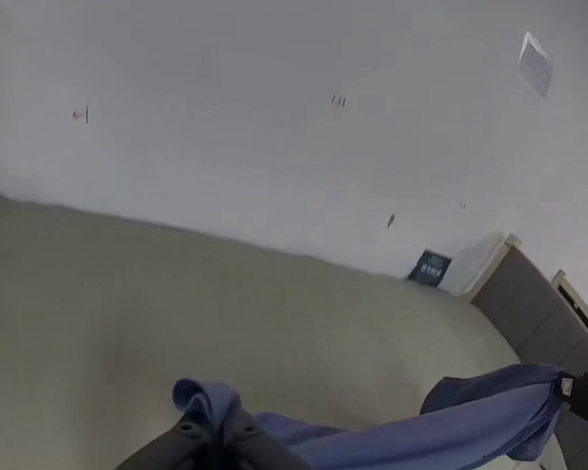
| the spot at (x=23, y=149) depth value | 0.630 meters |
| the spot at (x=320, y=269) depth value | 0.935 meters |
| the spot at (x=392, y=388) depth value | 0.617 meters |
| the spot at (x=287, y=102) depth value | 0.770 meters |
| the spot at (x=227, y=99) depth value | 0.734 meters |
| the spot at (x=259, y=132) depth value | 0.796 meters |
